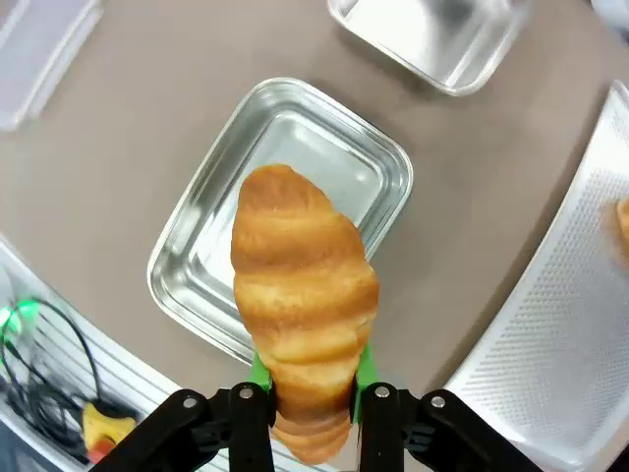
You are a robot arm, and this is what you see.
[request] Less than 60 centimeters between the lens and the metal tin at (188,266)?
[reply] Yes.
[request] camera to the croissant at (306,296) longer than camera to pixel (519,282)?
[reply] No.
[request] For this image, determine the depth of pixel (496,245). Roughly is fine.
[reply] 29 centimeters.
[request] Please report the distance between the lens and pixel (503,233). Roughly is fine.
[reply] 28 centimeters.
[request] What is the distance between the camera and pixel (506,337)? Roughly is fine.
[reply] 30 centimeters.
